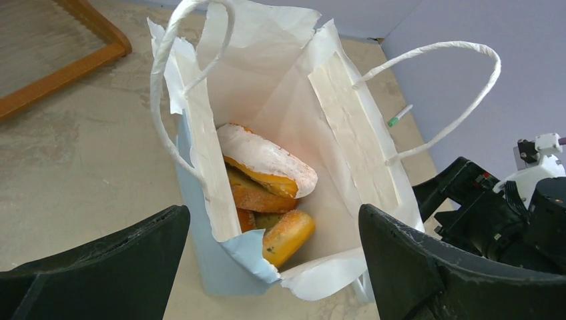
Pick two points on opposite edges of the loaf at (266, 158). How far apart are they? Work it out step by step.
Real size ≈ 4.3 cm
Edges: (253, 179), (275, 144)
Size in the image = sqrt((275 - 253)^2 + (179 - 144)^2) = 41 px
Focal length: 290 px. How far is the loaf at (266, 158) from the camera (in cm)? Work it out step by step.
Depth = focal length * real size / size in the image = 290 * 4.3 / 41 = 30.4 cm
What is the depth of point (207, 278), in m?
0.366
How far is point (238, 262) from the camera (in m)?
0.170
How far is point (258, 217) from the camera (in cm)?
36.5
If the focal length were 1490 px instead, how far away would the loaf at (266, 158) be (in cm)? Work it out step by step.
Depth = focal length * real size / size in the image = 1490 * 4.3 / 41 = 156.3 cm
